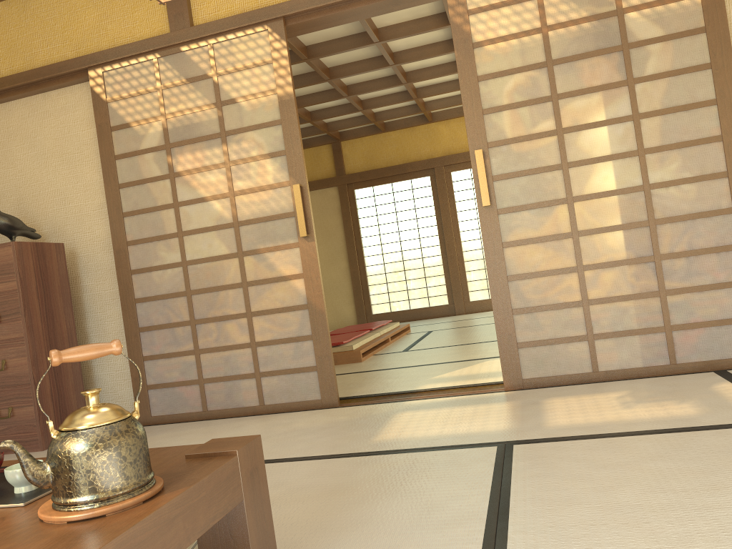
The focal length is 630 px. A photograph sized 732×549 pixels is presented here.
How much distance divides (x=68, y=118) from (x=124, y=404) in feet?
6.24

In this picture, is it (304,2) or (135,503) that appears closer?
(135,503)

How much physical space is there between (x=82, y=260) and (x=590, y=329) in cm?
316

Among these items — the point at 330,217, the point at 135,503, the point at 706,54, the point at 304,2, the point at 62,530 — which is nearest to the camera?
the point at 62,530

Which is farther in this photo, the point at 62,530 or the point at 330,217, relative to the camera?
the point at 330,217

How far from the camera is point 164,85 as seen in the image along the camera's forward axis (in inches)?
152

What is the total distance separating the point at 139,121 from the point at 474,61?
205 cm

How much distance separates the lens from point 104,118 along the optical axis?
3.95 metres

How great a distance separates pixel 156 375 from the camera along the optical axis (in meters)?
3.92

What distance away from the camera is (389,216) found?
969 cm

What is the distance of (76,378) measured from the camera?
389cm

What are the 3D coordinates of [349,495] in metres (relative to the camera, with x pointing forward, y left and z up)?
(2.06, 0.05, -0.72)

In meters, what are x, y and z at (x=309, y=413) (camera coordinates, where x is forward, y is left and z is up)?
(3.52, 0.32, -0.77)

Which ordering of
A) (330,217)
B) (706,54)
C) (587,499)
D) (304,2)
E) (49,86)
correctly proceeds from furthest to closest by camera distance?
(330,217), (49,86), (304,2), (706,54), (587,499)

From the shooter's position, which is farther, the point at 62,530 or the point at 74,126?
the point at 74,126

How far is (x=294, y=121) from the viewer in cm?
365

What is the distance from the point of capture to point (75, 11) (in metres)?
4.11

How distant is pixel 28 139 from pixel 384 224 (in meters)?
6.03

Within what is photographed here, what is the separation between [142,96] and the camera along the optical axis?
3895 mm

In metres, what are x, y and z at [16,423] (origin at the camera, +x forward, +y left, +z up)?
(3.59, 1.98, -0.84)

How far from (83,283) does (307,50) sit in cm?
326

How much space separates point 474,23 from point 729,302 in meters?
1.93

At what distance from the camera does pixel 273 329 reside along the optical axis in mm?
3720
